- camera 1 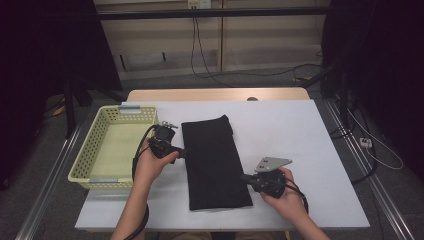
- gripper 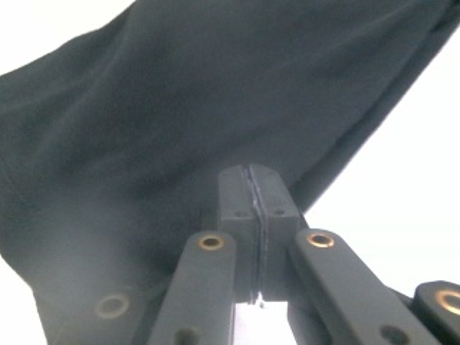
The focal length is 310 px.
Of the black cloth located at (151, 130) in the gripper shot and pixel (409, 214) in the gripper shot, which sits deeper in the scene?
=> The black cloth located at (151, 130) in the gripper shot.
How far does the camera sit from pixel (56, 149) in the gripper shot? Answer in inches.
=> 5.9 inches.
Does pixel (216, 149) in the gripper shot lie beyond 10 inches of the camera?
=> No.
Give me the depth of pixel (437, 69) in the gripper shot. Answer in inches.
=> 7.3 inches.
